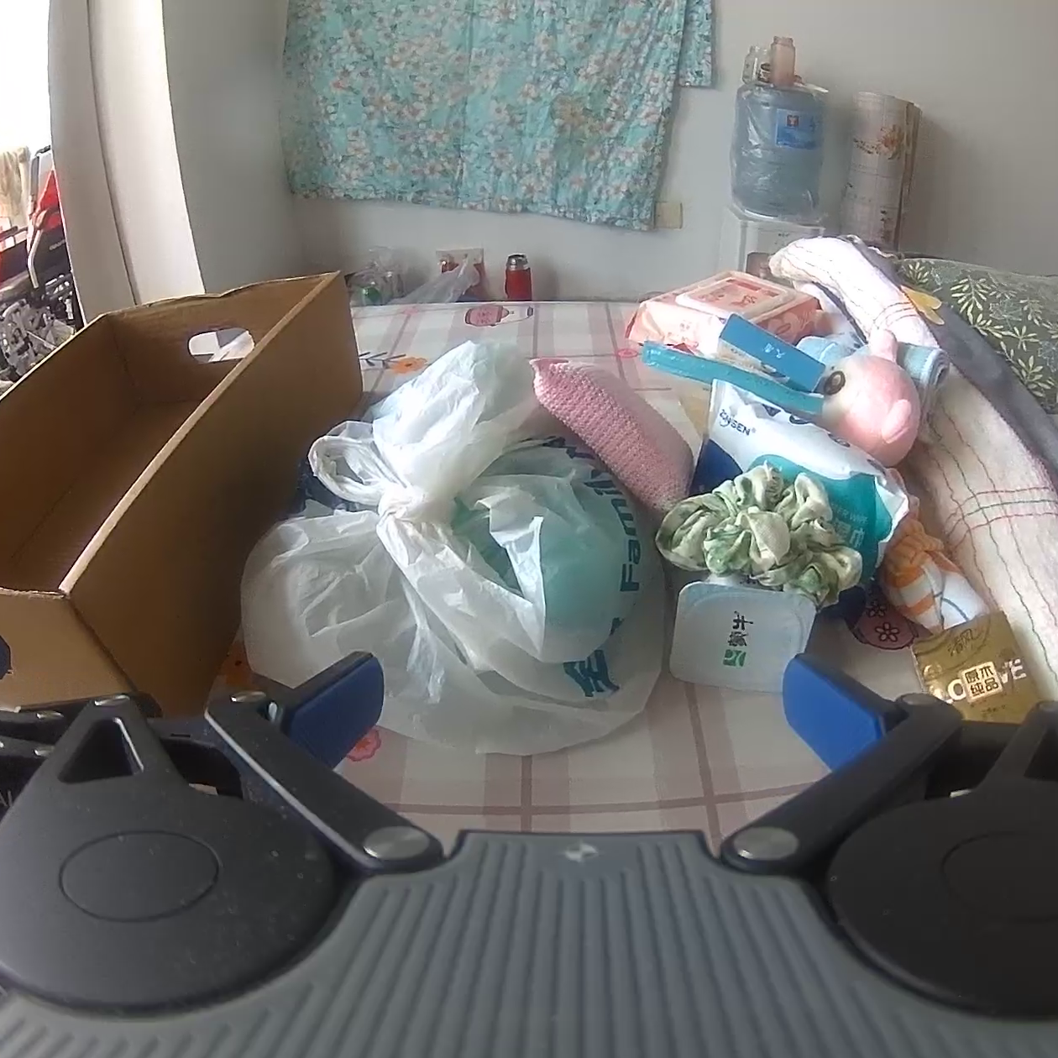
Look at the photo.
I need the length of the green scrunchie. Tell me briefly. 9.6 centimeters end to end.
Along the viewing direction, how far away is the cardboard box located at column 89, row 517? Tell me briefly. Its depth is about 44.4 centimeters.
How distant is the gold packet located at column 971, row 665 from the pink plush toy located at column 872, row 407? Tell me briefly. It's about 17.2 centimeters.
